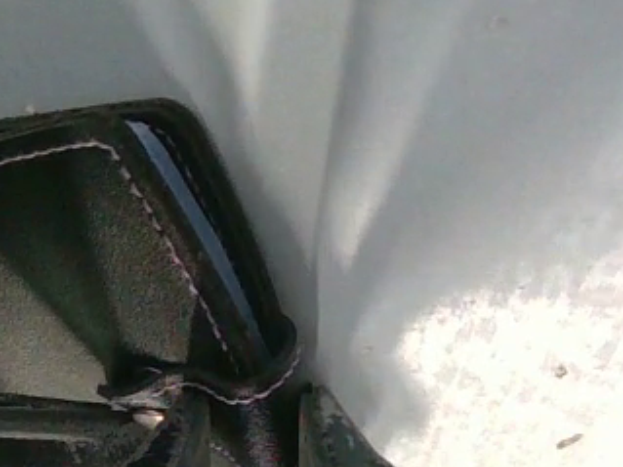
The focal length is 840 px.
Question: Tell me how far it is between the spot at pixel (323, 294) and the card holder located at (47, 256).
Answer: Close to 4.2 centimeters.

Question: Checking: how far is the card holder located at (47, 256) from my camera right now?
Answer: I'd say 12.3 centimeters.

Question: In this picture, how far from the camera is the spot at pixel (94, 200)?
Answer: It's 11.2 centimeters away.

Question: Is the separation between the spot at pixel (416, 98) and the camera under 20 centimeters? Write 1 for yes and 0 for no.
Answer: 1

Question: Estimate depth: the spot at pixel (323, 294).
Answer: Looks like 11.1 centimeters.

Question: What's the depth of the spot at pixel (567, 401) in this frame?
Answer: The depth is 10.9 centimeters.

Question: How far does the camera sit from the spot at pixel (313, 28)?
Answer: The depth is 8.3 centimeters.

